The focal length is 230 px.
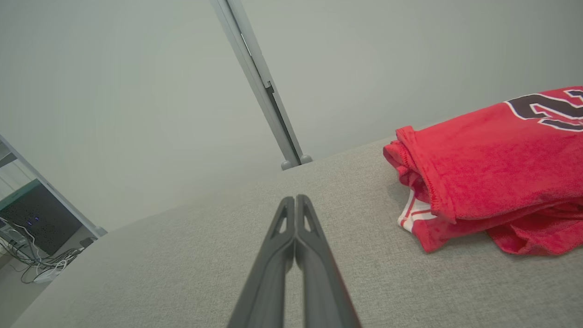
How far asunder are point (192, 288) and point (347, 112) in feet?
2.08

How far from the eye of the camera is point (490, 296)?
0.16 meters

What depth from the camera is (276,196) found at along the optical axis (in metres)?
0.39

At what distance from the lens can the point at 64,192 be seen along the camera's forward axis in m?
0.96

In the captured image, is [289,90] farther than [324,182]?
Yes

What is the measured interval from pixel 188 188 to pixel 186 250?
0.62m

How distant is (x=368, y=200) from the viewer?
29.6 centimetres

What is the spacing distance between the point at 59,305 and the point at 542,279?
26.38 inches

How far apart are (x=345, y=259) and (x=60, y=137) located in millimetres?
1129

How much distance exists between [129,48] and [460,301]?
0.93 meters

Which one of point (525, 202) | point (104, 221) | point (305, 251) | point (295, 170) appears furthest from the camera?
point (104, 221)

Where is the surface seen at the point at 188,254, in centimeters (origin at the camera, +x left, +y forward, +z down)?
(16.0, 34.0, 14.0)

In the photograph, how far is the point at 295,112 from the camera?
74.7cm

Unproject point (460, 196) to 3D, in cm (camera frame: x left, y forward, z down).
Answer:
(-14.1, 18.7, 2.7)

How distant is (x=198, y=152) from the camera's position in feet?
2.75

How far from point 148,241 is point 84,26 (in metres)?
0.68

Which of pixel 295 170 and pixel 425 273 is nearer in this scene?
pixel 425 273

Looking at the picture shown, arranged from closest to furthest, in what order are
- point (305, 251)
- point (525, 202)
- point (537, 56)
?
1. point (305, 251)
2. point (525, 202)
3. point (537, 56)

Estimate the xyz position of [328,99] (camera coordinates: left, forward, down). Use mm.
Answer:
(-112, 720, -199)

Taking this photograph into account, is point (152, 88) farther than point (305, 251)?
Yes

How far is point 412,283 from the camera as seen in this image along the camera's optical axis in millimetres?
189

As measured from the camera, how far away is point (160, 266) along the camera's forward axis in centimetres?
34.4

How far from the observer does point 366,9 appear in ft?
1.99
